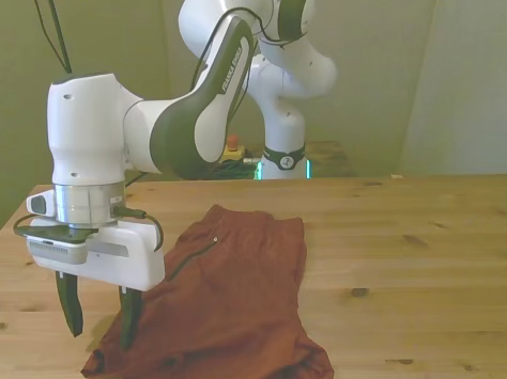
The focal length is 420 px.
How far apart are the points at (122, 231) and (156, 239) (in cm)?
4.1
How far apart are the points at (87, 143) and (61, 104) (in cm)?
5.1
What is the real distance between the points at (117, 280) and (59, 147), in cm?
17.0
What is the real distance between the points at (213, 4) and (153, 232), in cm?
34.3
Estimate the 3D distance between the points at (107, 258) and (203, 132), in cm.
19.3
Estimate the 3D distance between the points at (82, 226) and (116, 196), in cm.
5.4
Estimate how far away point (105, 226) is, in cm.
50.1
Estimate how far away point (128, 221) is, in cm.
50.0
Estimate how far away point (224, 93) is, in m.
0.532
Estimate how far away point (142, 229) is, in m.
0.491
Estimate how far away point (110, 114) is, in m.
0.478
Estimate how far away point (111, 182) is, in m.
0.494
